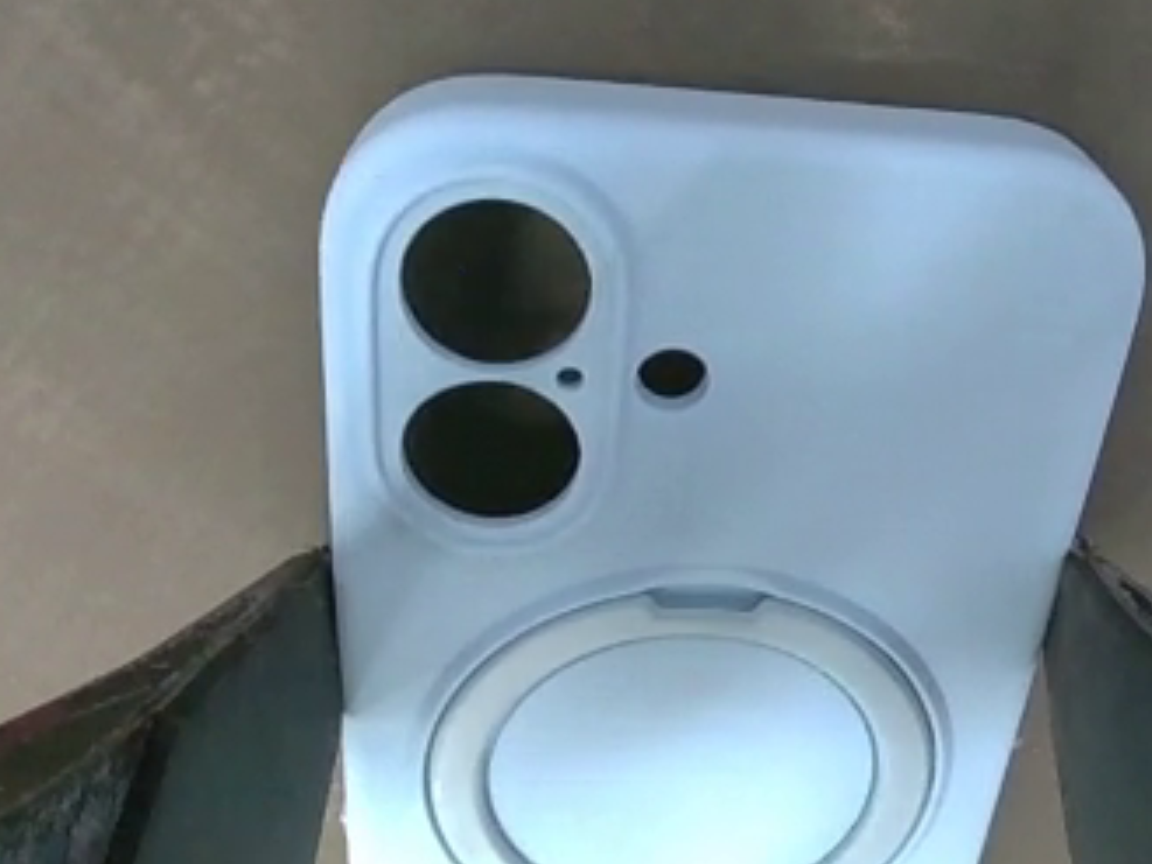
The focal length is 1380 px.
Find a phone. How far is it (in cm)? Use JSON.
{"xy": [719, 390], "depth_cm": 12.7}
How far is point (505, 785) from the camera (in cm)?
14.7
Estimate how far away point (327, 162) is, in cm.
13.0
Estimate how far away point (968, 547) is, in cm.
13.7
